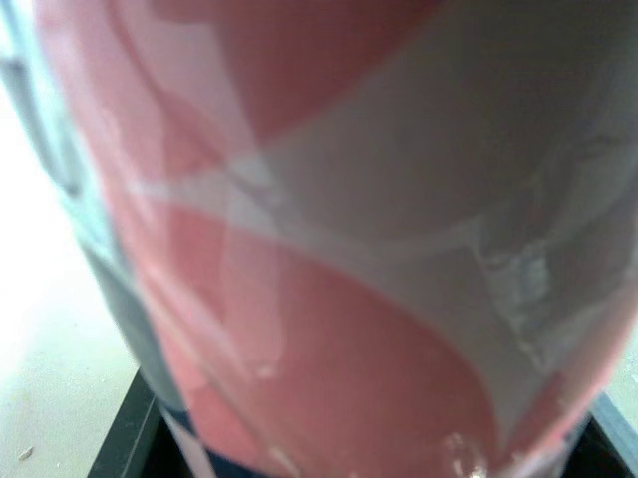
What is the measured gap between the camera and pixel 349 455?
8.4cm

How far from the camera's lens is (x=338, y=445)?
0.09 metres

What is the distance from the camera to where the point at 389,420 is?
0.292 feet

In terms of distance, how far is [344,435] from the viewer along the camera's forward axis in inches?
3.40

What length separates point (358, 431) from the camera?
3.42 inches

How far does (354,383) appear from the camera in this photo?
3.68 inches

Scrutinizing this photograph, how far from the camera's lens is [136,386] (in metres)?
0.08
